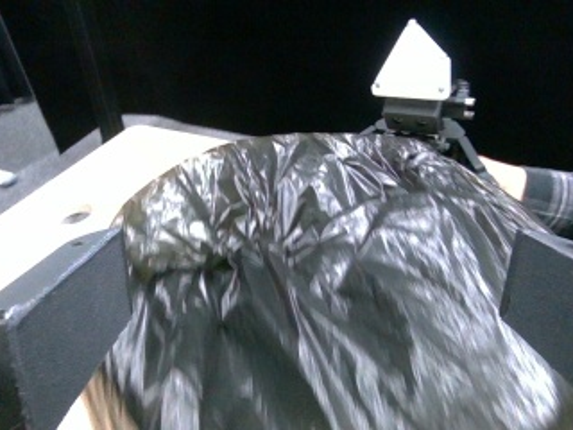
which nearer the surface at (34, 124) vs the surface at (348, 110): surface at (348, 110)
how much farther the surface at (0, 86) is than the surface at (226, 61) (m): 0.8
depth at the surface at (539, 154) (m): 1.2
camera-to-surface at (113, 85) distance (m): 1.6
